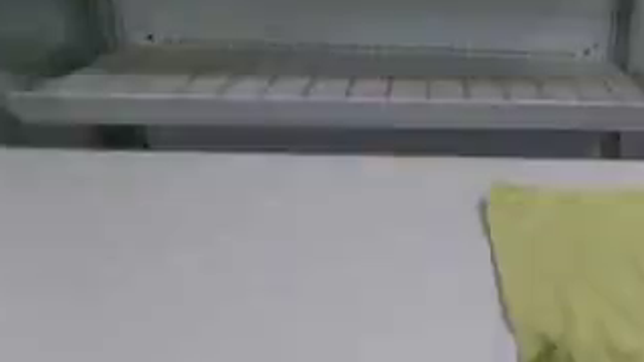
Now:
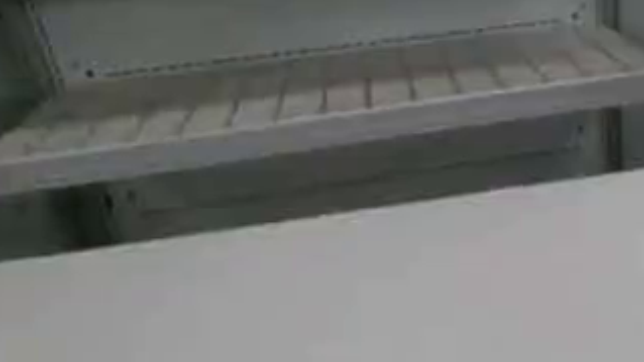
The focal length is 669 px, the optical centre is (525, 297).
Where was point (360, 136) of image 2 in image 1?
[376, 121]
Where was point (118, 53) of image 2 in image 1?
[178, 22]
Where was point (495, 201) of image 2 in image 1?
[463, 165]
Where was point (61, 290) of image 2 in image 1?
[114, 173]
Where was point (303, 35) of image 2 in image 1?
[344, 32]
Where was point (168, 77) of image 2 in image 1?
[218, 50]
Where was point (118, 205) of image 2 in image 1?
hidden
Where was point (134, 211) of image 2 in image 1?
hidden
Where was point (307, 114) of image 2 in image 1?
[334, 95]
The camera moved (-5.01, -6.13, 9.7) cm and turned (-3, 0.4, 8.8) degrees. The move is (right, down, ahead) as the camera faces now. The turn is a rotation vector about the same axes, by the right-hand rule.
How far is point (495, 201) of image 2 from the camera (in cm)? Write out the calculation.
In image 1: (463, 165)
Lens distortion: small
Without the rotation = (463, 165) rotated by (3, -0.4, -8.8) degrees = (435, 140)
Parallax in y = 140 − 201 = -61 px
Pixels from centre = 140 − 297 = -157 px
Depth = (focal length × move down − pixels from centre × move ahead) / parallax = (669 × (-6.13) − (-157) × 9.7) / (-61) = (-4100.97 − (-1522.9)) / (-61) = -2578.07 / (-61) = 42.3 cm
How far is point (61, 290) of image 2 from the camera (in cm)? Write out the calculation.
In image 1: (114, 173)
Lens distortion: small
Without the rotation = (114, 173) rotated by (3, -0.4, -8.8) degrees = (87, 202)
Parallax in y = 202 − 290 = -88 px
Pixels from centre = 202 − 297 = -95 px
Depth = (focal length × move down − pixels from centre × move ahead) / parallax = (669 × (-6.13) − (-95) × 9.7) / (-88) = (-4100.97 − (-921.5)) / (-88) = -3179.47 / (-88) = 36.1 cm
